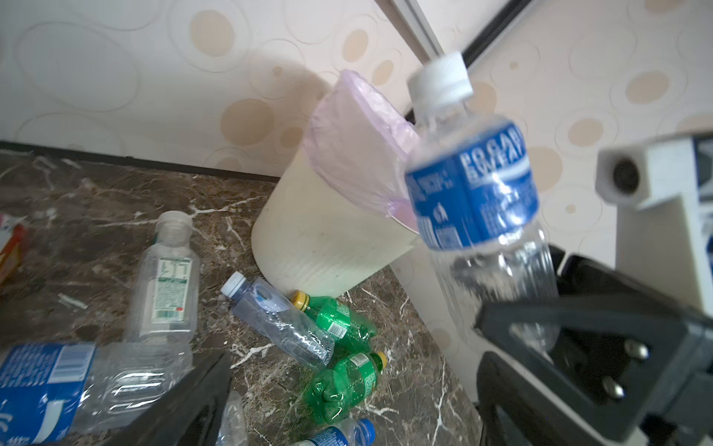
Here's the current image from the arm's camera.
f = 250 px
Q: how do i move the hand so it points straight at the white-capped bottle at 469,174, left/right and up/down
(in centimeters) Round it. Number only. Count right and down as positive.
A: (6, -5)
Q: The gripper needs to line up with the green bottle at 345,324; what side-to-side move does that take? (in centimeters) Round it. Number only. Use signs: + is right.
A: -1
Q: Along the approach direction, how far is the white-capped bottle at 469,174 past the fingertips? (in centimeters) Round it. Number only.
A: 5
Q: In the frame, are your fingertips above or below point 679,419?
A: above
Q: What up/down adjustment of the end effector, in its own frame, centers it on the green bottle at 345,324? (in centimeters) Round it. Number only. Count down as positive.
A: 24
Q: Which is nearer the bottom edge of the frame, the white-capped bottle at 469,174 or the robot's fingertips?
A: the robot's fingertips
